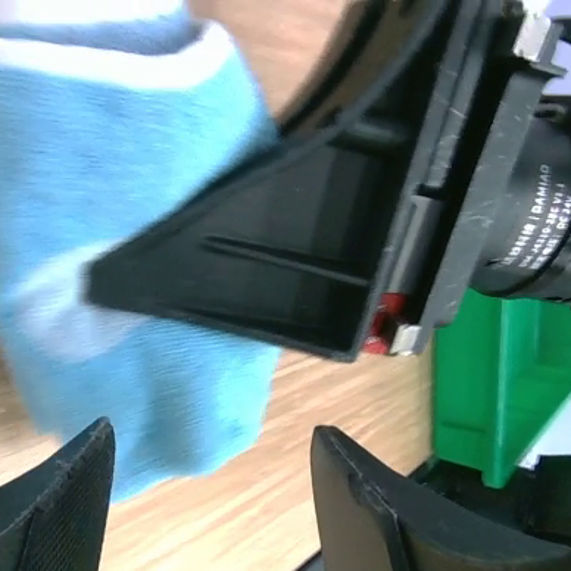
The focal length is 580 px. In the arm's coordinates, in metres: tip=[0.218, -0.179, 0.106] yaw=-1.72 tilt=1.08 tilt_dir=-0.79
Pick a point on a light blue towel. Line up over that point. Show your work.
Light blue towel: pixel (91, 116)
Going straight down, the gripper lands at: (128, 410)
Error right in the picture ≈ -0.025 m
Error up in the picture ≈ 0.075 m
Picture right, in the arm's axes = (cos(yaw), sin(yaw)) = (cos(-1.72), sin(-1.72)) = (-0.149, -0.989)
Picture up, in the arm's axes = (-sin(yaw), cos(yaw)) = (0.989, -0.149)
Move = error right × picture right + error up × picture up = -0.025 × (-0.149, -0.989) + 0.075 × (0.989, -0.149) = (0.078, 0.014) m
Goal = tip + move = (0.218, -0.179) + (0.078, 0.014) = (0.296, -0.165) m
Distance to move = √(0.078² + 0.014²) = 0.079 m
Lined up before moving (within 0.02 m)? 0.079 ≥ 0.02, so no
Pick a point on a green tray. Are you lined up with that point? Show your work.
Green tray: pixel (484, 393)
Going straight down, the gripper lands at: (128, 410)
Error right in the picture ≈ 0.381 m
Error up in the picture ≈ -0.041 m, after correcting for the viewing angle (in raw pixels, the point is above the landing spot)
Picture right, in the arm's axes = (cos(yaw), sin(yaw)) = (cos(-1.72), sin(-1.72)) = (-0.149, -0.989)
Picture up, in the arm's axes = (-sin(yaw), cos(yaw)) = (0.989, -0.149)
Move = error right × picture right + error up × picture up = 0.381 × (-0.149, -0.989) + (-0.041) × (0.989, -0.149) = (-0.097, -0.371) m
Goal = tip + move = (0.218, -0.179) + (-0.097, -0.371) = (0.121, -0.550) m
Distance to move = √((-0.097)² + (-0.371)²) = 0.383 m
Lined up (within 0.02 m)? 0.383 ≥ 0.02, so no
